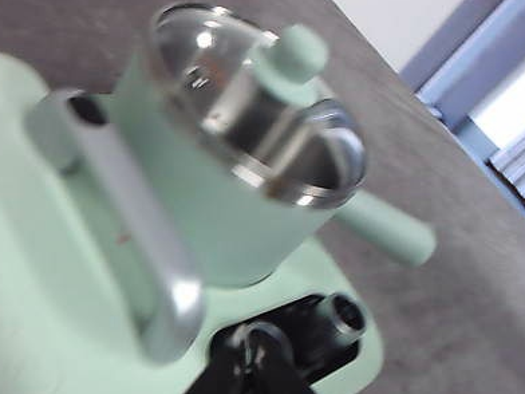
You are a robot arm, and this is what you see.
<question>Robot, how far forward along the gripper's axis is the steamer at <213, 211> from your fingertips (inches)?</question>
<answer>Roughly 7.8in.</answer>
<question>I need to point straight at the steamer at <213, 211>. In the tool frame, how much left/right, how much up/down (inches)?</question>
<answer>Left 0.8in, then down 1.7in.</answer>
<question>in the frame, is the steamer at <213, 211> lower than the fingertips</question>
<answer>No.</answer>
